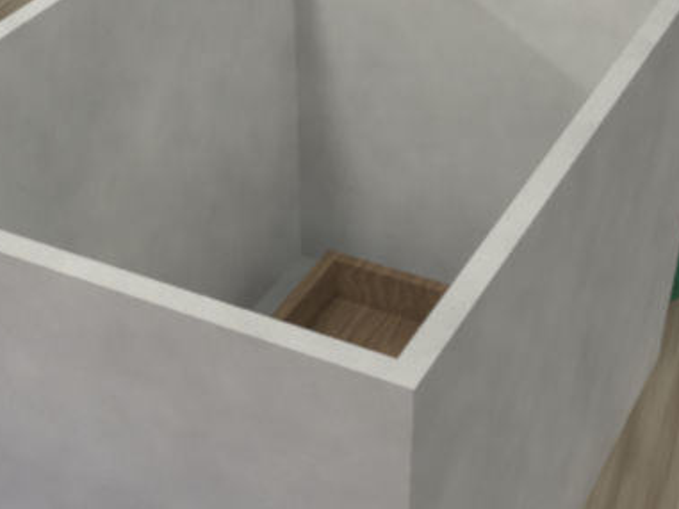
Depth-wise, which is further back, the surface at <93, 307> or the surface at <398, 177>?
the surface at <398, 177>

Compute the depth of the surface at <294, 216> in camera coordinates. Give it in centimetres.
67.7 centimeters

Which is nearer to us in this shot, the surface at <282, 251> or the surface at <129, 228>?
the surface at <129, 228>

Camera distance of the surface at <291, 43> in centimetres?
62.0 centimeters

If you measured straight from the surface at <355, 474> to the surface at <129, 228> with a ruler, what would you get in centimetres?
24.4 centimeters

